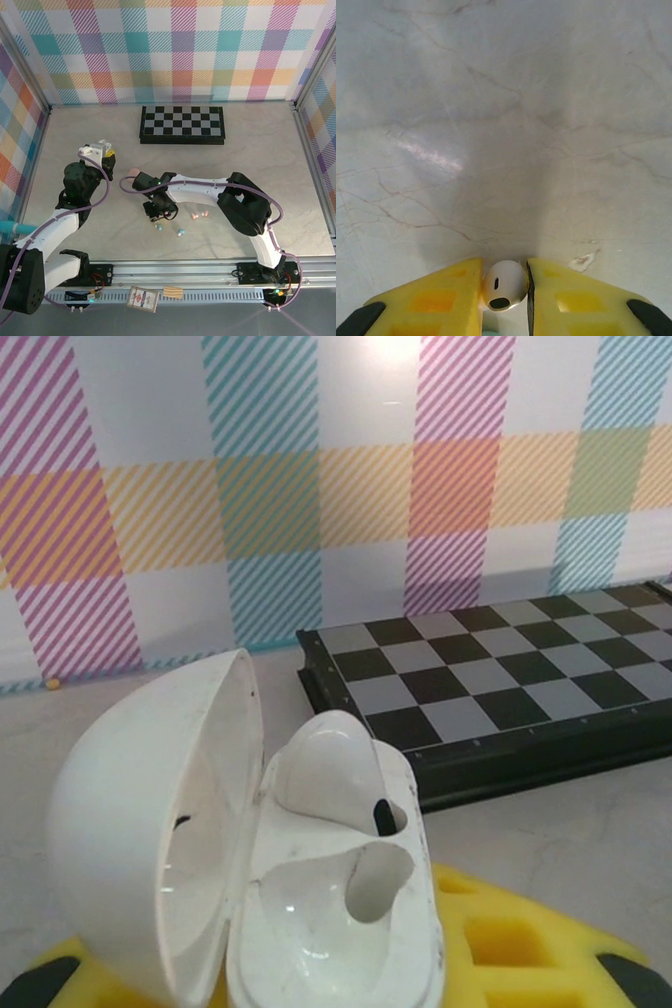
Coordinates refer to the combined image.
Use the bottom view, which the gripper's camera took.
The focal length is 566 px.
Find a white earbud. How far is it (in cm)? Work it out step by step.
Pixel: (331, 764)
Endpoints: (318, 816), (348, 715)
Span in the image = √((348 - 318)² + (816 - 715)²) = 105 px
Physical span ≈ 1.3 cm
Distance from the camera = focal length · physical span / span in the image = 566 · 1.3 / 105 = 7.0 cm
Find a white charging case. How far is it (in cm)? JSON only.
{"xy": [309, 939], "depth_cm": 5.6}
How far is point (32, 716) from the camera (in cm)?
44.8
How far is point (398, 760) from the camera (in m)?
0.08
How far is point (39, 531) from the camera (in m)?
0.44
